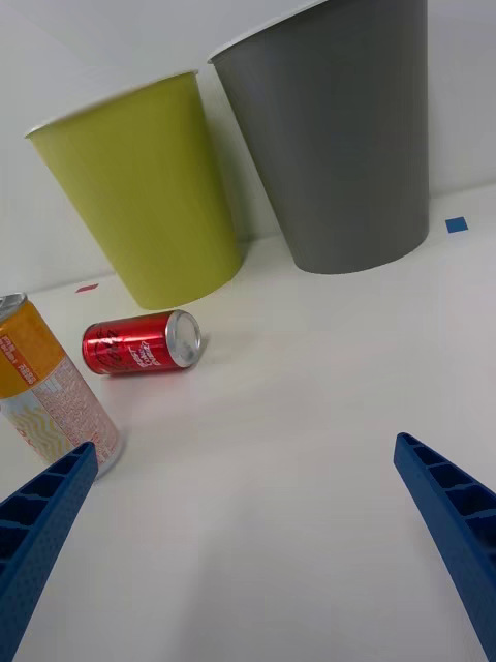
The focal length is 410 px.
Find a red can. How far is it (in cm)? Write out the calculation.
Pixel: (142, 342)
Endpoints: (81, 354), (201, 337)
Size in pixels = √((201 − 81)² + (354 − 337)²) = 121 px
Physical size ≈ 11.3 cm
Distance from the camera = focal length × physical size / size in pixels = 410 × 11.3 / 121 = 38.3 cm
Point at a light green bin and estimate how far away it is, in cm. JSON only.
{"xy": [143, 189], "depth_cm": 42.0}
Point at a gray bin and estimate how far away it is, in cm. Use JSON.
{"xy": [333, 132], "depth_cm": 34.6}
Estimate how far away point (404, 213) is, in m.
0.396
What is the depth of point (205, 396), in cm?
32.6
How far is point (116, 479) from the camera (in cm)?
28.0
